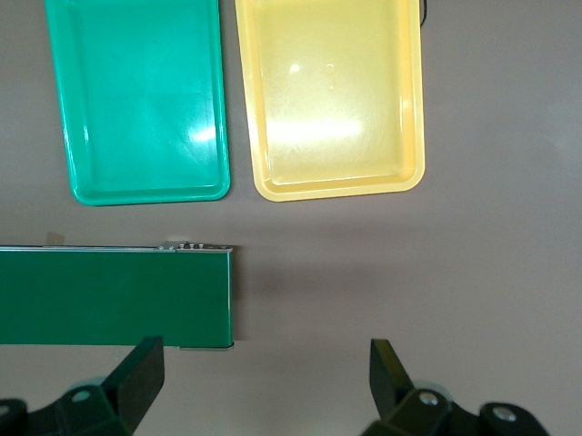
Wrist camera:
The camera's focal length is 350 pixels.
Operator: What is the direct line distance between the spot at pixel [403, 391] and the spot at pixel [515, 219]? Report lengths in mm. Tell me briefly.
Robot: About 572 millimeters apart.
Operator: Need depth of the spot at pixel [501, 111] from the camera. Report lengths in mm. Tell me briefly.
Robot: 552 millimeters, roughly.
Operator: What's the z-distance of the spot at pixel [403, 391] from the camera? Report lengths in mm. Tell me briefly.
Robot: Close to 113 millimeters.
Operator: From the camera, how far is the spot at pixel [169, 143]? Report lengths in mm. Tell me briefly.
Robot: Maybe 564 millimeters.
